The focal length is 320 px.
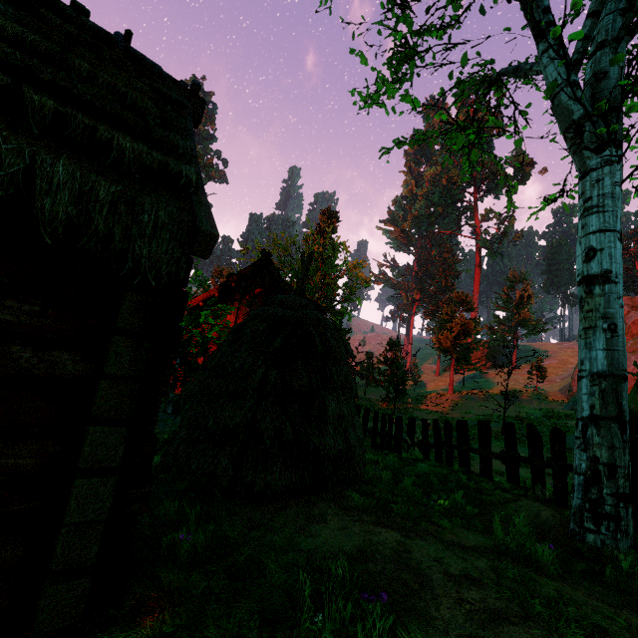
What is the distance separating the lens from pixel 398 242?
75.4 metres

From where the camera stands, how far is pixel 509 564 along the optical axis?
10.4 feet

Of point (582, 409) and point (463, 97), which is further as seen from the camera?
point (463, 97)

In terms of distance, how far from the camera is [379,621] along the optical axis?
2150 millimetres

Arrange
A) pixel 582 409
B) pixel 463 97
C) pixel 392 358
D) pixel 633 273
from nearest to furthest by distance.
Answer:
pixel 582 409, pixel 463 97, pixel 392 358, pixel 633 273

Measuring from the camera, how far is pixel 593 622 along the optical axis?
233 centimetres

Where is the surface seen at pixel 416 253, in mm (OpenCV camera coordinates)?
(20319, -13650, 66688)

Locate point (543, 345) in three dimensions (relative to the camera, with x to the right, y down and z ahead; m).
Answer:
(45.01, 5.29, 63.88)

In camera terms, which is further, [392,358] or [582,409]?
[392,358]

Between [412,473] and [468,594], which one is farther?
[412,473]

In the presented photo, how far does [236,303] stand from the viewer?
17.2 metres

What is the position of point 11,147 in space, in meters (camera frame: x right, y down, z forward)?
(-2.13, -1.19, 2.21)

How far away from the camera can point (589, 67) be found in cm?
562

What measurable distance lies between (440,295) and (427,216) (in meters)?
17.6

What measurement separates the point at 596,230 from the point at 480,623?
5297 mm

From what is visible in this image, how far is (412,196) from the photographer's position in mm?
73062

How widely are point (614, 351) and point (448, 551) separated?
3754mm

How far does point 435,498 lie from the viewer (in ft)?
18.0

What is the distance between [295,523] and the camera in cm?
352

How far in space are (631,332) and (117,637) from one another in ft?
136

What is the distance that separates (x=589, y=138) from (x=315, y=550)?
700 centimetres

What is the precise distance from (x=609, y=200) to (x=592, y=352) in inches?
91.9

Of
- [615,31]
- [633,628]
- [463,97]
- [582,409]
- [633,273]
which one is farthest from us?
[633,273]
